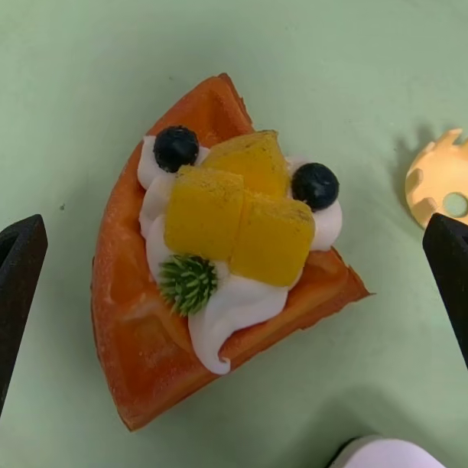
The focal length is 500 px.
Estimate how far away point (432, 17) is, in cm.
19.3
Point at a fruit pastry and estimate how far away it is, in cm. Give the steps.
Pixel: (222, 274)
Opposite edges: (92, 301), (323, 165)
Span in the image = √((323 − 92)² + (301 − 165)²) = 268 px
True span ≈ 7.4 cm
Distance from the camera = focal length × true span ÷ span in the image = 500 × 7.4 ÷ 268 = 13.8 cm
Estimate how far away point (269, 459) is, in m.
0.16
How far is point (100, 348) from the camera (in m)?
0.14
